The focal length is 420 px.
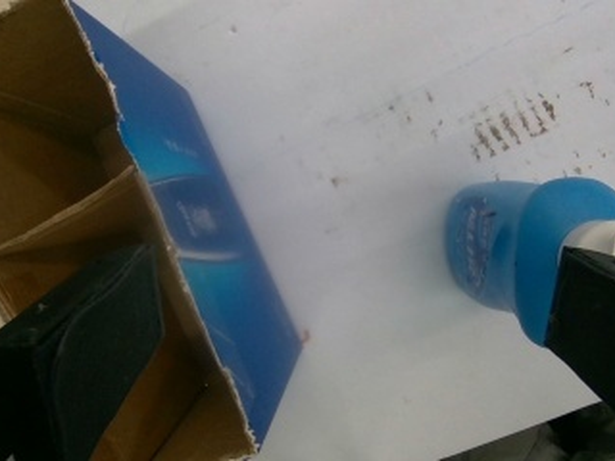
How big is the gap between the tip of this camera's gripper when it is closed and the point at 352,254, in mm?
244

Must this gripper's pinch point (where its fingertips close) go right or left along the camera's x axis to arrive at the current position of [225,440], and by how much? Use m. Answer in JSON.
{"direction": "left", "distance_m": 0.055}

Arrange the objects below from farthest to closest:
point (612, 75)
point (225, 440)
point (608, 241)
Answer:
point (612, 75), point (225, 440), point (608, 241)

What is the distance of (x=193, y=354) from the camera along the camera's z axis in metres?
0.37

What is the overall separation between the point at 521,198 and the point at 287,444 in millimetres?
294

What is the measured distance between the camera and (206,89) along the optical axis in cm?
36.0

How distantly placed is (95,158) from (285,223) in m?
0.18

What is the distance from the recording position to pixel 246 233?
0.35 metres

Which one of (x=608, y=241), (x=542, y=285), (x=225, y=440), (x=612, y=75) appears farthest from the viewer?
(x=612, y=75)

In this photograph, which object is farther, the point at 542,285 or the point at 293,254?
the point at 293,254

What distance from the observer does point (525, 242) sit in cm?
18.8

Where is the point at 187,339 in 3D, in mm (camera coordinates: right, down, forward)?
(-106, 96, 369)

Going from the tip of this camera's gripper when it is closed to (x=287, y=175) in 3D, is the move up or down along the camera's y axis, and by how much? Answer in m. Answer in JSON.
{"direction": "up", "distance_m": 0.054}

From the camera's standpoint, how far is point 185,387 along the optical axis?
0.33 m

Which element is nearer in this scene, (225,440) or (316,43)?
(225,440)

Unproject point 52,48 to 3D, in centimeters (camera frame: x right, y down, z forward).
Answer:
(-15.1, -10.8, 24.7)

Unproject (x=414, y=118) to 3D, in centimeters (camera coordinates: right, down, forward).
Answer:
(8.8, -9.3, 34.3)

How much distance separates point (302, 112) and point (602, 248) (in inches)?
10.04

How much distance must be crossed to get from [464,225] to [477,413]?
176 mm

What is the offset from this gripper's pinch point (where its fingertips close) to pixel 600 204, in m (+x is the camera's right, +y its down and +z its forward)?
(0.116, -0.019, 0.064)

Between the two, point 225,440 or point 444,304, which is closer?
point 225,440

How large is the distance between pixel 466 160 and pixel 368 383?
0.678ft

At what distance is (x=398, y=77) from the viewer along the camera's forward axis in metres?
0.34

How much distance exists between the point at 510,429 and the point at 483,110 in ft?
0.88

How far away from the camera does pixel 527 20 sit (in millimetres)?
329

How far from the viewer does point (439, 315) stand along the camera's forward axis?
0.35m

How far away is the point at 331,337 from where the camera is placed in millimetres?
362
